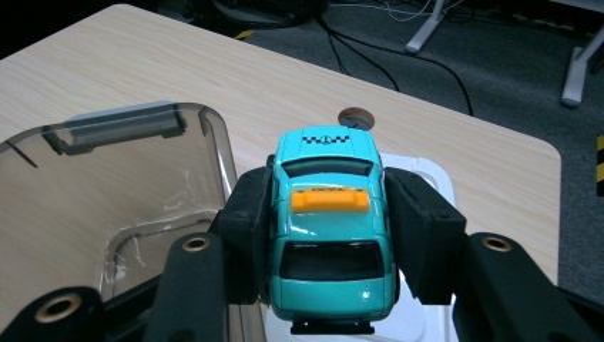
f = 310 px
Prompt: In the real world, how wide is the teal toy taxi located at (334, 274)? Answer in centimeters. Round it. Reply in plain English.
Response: Maybe 3 cm.

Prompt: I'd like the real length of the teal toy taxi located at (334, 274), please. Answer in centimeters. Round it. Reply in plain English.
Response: I'd guess 6 cm.

